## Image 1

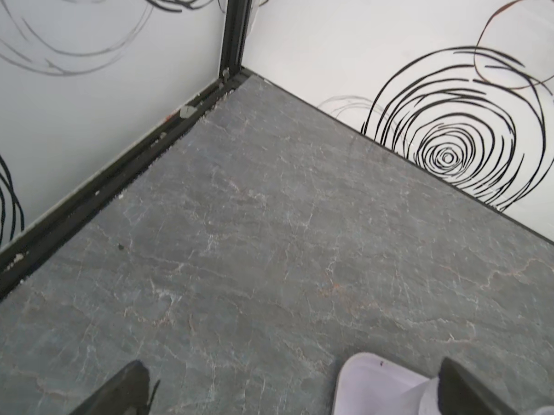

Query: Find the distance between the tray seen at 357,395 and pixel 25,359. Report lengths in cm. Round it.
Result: 28
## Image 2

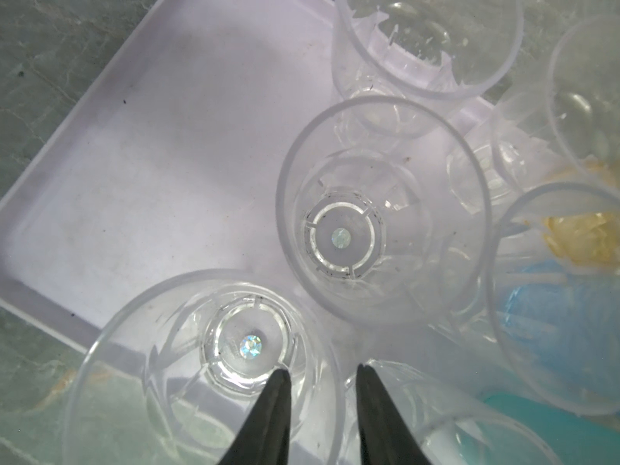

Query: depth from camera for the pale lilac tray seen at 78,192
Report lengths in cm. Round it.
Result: 17
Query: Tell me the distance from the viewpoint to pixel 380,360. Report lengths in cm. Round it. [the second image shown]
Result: 18
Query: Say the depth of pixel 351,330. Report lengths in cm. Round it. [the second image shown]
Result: 18
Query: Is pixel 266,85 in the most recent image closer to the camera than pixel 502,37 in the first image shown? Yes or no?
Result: Yes.
